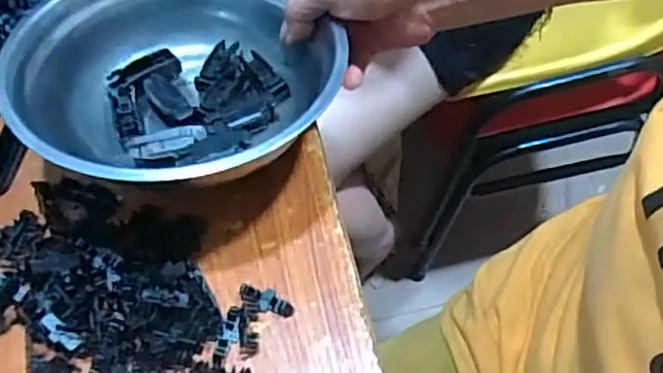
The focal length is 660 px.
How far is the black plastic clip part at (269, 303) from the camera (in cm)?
39.7
